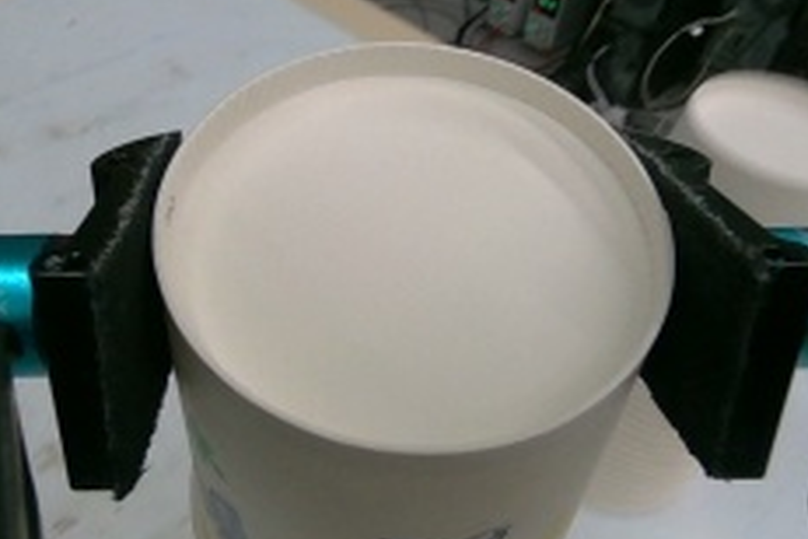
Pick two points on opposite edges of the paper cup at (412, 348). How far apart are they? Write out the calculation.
Physical span ≈ 4.8 cm
Edge pixels: (176, 348), (645, 348)
Span in the image = 645 - 176 = 469 px
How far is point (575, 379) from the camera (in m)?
0.077
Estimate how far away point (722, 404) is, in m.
0.081
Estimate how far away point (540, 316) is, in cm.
8.2
